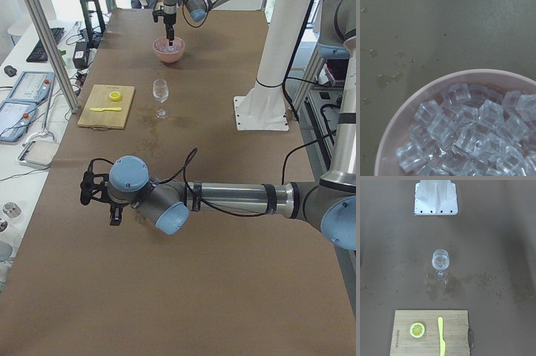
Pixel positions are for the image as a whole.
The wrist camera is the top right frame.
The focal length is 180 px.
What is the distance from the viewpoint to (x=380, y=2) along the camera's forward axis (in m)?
0.28

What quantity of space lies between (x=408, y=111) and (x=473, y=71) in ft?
0.25

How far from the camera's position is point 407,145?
199 millimetres

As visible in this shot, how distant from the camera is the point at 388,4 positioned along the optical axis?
277 mm

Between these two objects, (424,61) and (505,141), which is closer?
(505,141)

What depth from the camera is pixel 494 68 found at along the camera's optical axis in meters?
0.26

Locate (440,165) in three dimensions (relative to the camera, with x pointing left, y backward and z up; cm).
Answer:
(0.8, -19.8, -8.6)

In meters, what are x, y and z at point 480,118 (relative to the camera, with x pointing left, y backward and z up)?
(-0.037, -0.198, -0.033)

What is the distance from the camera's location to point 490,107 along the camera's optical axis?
197mm

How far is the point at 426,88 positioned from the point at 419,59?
11.1 centimetres

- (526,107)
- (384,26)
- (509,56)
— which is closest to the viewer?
(526,107)

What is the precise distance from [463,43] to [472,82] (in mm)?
92

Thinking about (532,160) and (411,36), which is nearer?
(532,160)

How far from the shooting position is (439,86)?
0.587ft

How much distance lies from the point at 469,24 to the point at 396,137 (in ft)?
0.61

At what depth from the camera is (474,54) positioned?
0.855ft

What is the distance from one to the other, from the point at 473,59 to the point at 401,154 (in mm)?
157

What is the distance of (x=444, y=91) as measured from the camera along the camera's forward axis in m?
0.20

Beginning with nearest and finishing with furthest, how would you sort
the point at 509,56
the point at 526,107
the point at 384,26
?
the point at 526,107 < the point at 509,56 < the point at 384,26

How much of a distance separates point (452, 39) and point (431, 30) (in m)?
0.04

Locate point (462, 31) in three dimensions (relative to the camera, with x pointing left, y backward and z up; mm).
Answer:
(-21, -264, 83)

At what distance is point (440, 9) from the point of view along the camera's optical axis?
0.882 ft
